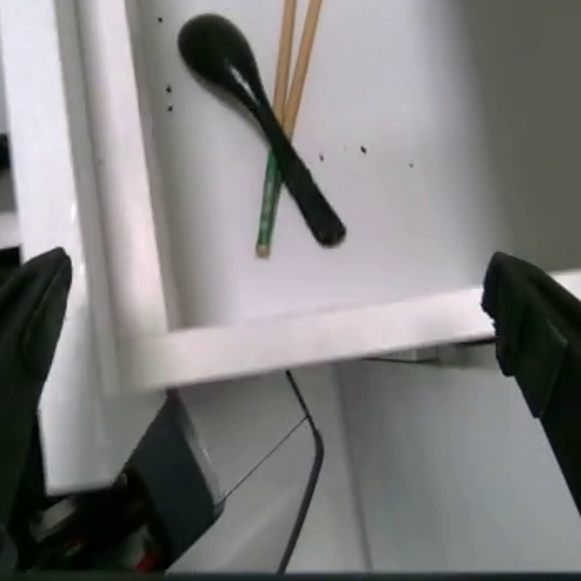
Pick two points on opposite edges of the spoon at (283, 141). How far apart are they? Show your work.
Actual size ≈ 15.3 cm
Edges: (192, 18), (342, 221)
Apparent size = √((342 − 192)² + (221 − 18)²) = 252 px
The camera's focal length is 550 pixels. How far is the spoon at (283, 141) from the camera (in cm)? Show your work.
Distance from the camera = focal length × actual size ÷ apparent size = 550 × 15.3 ÷ 252 = 33.4 cm
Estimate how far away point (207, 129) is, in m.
0.338
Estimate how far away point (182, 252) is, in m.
0.328
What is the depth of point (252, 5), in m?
0.347
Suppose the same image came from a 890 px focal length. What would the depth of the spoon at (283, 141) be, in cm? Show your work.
Distance from the camera = focal length × actual size ÷ apparent size = 890 × 15.3 ÷ 252 = 54.0 cm
